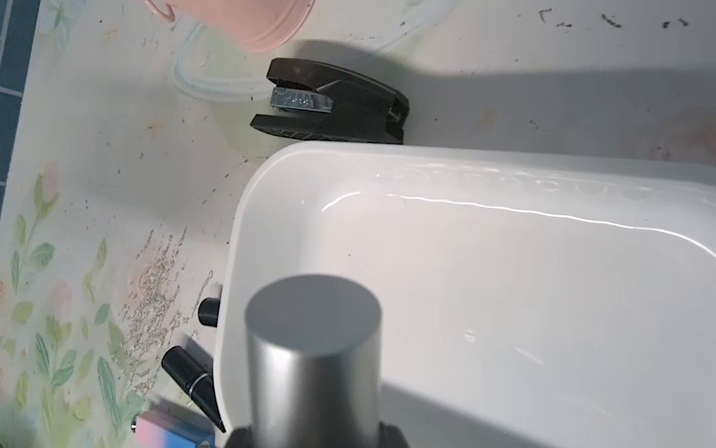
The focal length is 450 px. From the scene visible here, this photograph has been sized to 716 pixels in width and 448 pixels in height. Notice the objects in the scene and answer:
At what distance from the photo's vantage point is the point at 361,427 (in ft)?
0.249

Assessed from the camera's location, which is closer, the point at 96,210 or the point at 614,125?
the point at 614,125

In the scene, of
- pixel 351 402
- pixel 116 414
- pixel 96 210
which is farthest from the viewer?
pixel 96 210

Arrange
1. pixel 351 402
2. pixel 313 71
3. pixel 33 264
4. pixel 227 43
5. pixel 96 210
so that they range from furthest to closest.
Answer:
pixel 33 264
pixel 96 210
pixel 227 43
pixel 313 71
pixel 351 402

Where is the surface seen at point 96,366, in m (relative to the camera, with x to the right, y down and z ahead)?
(-0.256, 0.129, 0.416)

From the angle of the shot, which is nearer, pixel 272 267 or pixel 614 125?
pixel 614 125

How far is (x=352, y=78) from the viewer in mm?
271

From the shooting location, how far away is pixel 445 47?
0.898ft

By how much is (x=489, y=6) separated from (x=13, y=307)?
590 mm

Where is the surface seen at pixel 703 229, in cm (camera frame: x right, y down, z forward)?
(14.2, 0.1, 20.6)

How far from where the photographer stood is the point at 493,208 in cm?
25.6

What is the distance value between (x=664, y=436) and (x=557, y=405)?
0.041 m

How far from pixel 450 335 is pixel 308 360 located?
20.7 centimetres

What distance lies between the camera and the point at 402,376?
0.900 feet

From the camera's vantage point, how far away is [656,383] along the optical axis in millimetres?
222

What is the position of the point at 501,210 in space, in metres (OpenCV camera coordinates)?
(0.076, -0.008, 0.255)

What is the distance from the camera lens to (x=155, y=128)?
15.65 inches

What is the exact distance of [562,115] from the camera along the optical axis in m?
0.245

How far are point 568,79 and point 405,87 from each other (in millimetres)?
89

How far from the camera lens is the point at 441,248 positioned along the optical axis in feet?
0.877

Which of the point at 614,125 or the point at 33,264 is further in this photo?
the point at 33,264

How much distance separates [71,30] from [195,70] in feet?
0.780

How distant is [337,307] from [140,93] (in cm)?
41.7
